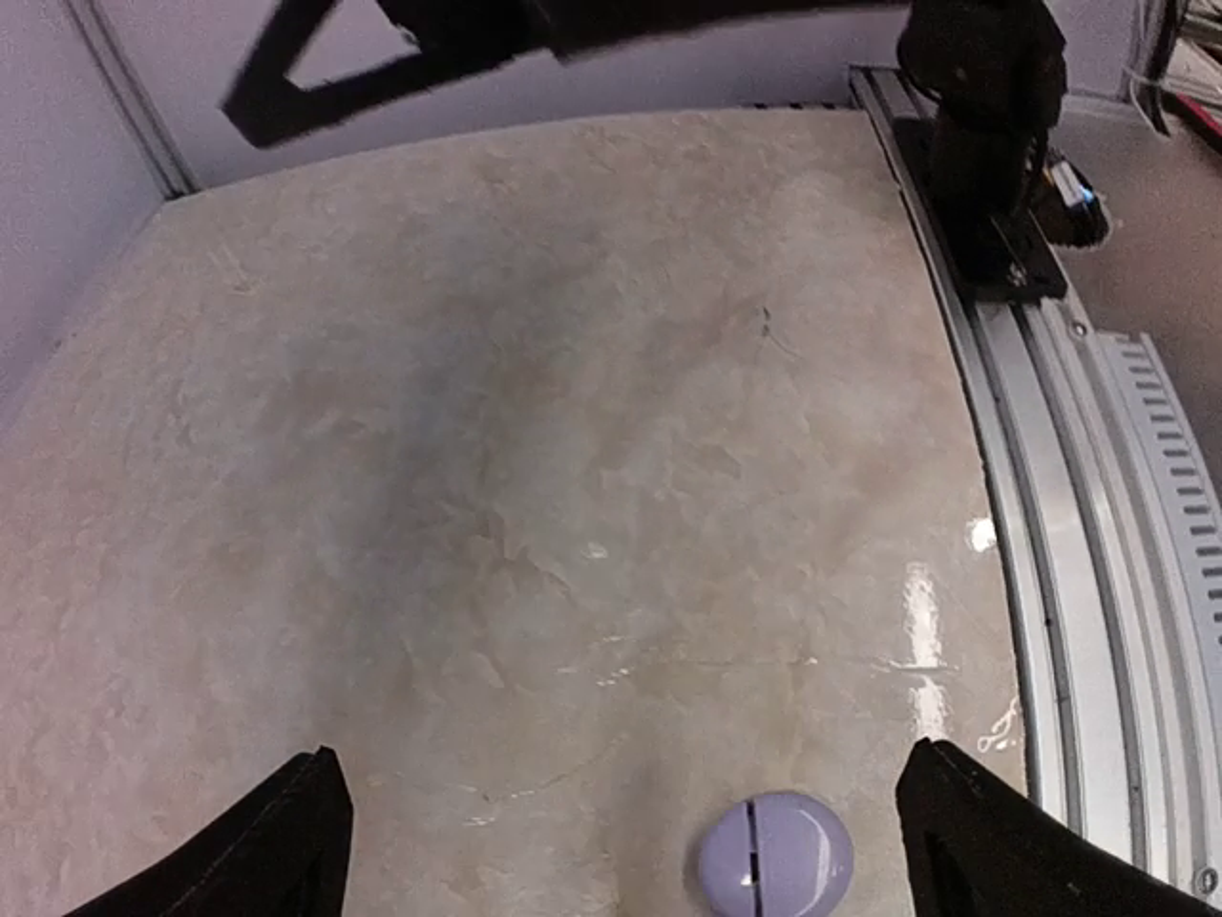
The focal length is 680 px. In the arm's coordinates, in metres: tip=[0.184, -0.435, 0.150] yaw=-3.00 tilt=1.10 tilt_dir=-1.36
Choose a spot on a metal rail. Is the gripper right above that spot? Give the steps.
Metal rail: pixel (1070, 480)
Where the gripper would land: (680, 847)
Gap right in the image ≈ 0.190 m
Gap up in the image ≈ 0.127 m
Image right, in the arm's axes = (cos(yaw), sin(yaw)) = (cos(-3.00), sin(-3.00)) = (-0.990, -0.141)
Image up, in the arm's axes = (-sin(yaw), cos(yaw)) = (0.141, -0.990)
Move = gap right · image right + gap up · image up = 0.190 · (-0.990, -0.141) + 0.127 · (0.141, -0.990) = (-0.170, -0.153) m
Target = tip + move = (0.184, -0.435) + (-0.170, -0.153) = (0.014, -0.588) m
Distance to move = √((-0.170)² + (-0.153)²) = 0.229 m
Lined up (within 0.02 m)? 0.229 ≥ 0.02, so no
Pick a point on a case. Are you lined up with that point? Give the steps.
Case: pixel (768, 856)
Where the gripper would land: (680, 847)
Gap right in the image ≈ 0.029 m
Gap up in the image ≈ -0.007 m
Image right, in the arm's axes = (cos(yaw), sin(yaw)) = (cos(-3.00), sin(-3.00)) = (-0.990, -0.141)
Image up, in the arm's axes = (-sin(yaw), cos(yaw)) = (0.141, -0.990)
Move = gap right · image right + gap up · image up = 0.029 · (-0.990, -0.141) + (-0.007) · (0.141, -0.990) = (-0.030, 0.003) m
Target = tip + move = (0.184, -0.435) + (-0.030, 0.003) = (0.154, -0.432) m
Distance to move = √((-0.030)² + 0.003²) = 0.030 m
Lined up (within 0.02 m)? 0.030 ≥ 0.02, so no
